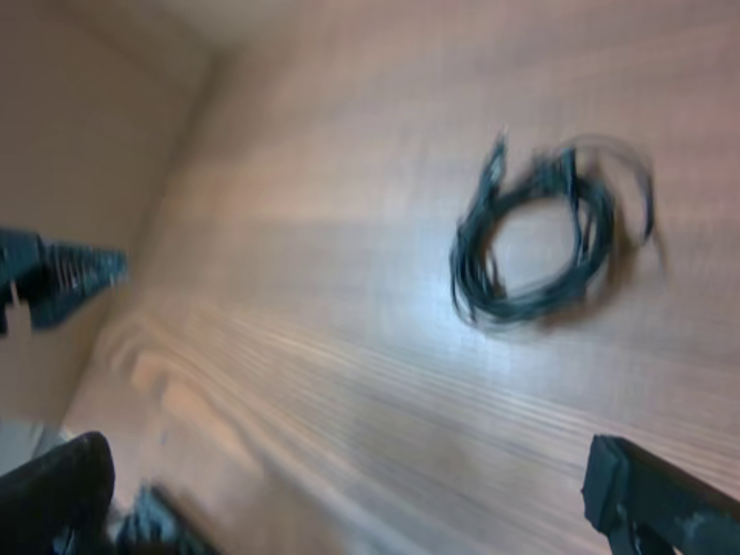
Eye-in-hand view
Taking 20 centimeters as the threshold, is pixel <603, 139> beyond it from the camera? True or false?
true
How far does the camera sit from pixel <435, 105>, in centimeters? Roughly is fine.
50 centimeters
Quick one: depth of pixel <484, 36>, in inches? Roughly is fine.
19 inches
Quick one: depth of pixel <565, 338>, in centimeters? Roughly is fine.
33 centimeters
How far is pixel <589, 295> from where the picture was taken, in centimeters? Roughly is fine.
33 centimeters
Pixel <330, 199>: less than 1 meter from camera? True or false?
true
